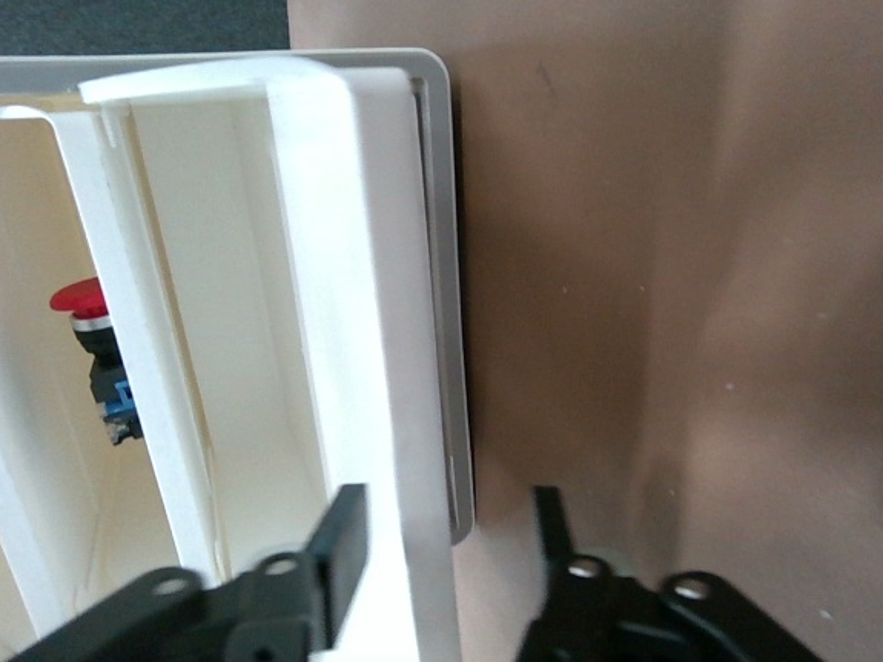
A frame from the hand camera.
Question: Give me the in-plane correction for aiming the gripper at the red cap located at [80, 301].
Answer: 17.5 cm to the left and 5.8 cm up

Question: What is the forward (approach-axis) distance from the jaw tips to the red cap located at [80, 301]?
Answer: 11.1 cm

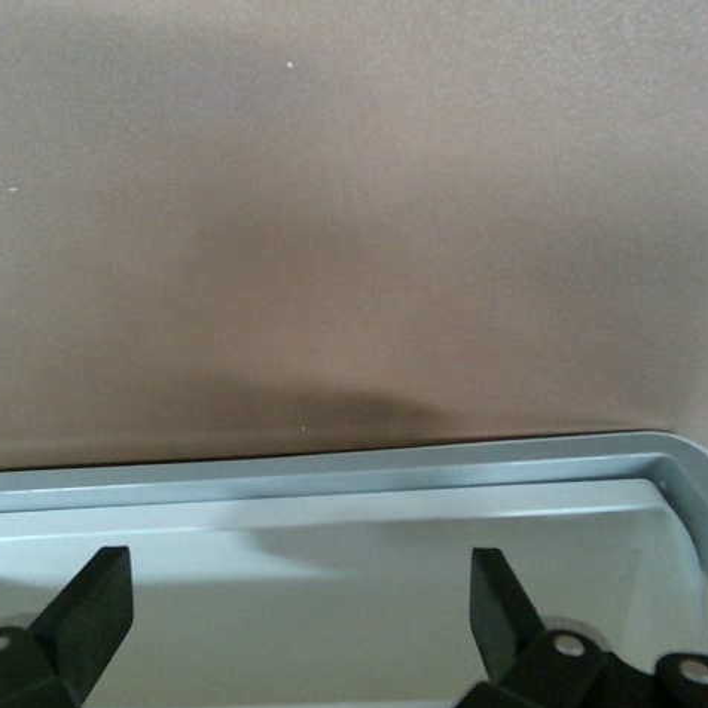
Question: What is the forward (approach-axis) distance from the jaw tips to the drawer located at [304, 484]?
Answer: 1.6 cm

